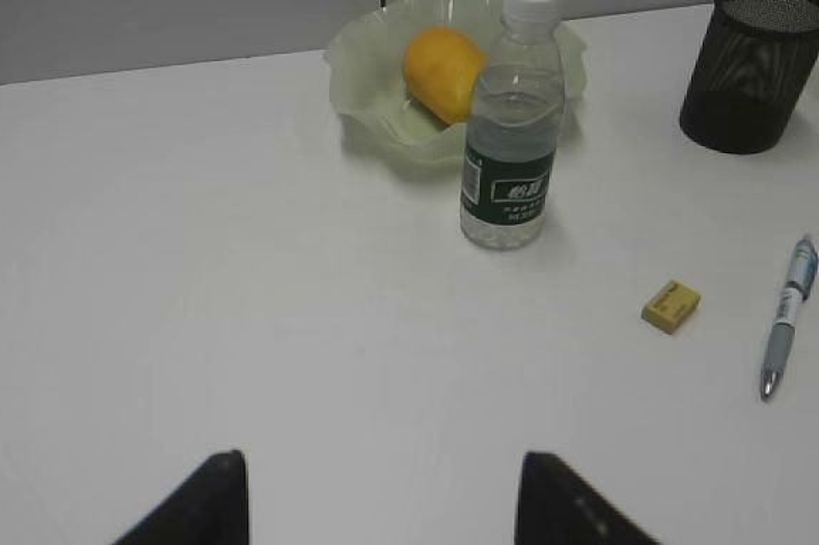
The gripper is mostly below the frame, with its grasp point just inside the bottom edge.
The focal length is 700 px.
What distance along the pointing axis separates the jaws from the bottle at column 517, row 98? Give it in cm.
Something like 33.3 centimetres.
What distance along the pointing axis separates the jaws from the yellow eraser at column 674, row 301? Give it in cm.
Something like 31.8 centimetres.
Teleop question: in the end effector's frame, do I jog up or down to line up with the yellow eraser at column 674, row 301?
Shift down.
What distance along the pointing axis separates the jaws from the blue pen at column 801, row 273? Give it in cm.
Something like 33.6 centimetres.
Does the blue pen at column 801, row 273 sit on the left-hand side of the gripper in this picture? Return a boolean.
False
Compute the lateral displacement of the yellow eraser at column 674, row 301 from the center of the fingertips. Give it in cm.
Just about 19.0 centimetres right.
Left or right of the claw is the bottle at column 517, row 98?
Should be right.
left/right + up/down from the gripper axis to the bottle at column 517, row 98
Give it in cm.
You'd move 8.5 centimetres right and 4.8 centimetres up.
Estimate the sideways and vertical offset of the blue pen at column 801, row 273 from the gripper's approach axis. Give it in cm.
It's 27.6 centimetres right and 6.1 centimetres down.
